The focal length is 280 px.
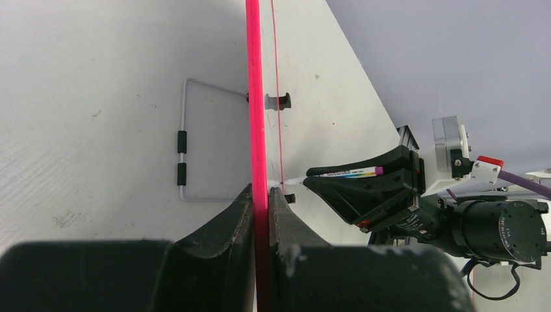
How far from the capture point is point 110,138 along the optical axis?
0.909 feet

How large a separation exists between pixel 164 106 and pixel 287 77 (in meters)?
0.232

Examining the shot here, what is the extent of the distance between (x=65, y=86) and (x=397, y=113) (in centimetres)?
74.6

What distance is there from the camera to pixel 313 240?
77 mm

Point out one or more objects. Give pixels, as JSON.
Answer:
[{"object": "wire stand", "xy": [183, 147]}]

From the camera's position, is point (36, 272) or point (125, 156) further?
point (125, 156)

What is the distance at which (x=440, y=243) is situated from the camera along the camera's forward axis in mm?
322

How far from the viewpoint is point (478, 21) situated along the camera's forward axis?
1.796 feet

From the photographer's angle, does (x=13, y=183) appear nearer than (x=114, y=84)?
Yes

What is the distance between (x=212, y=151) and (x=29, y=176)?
179mm

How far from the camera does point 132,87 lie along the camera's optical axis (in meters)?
0.299

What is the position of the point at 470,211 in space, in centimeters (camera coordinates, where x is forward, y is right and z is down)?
(29.4, 20.7, 5.5)

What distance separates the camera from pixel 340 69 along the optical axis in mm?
607

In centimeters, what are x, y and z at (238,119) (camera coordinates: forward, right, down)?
(39.2, -4.9, -5.5)

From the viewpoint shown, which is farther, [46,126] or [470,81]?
[470,81]

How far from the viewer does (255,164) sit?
0.363 feet

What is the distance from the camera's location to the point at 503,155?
723 millimetres

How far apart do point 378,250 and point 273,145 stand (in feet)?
1.313
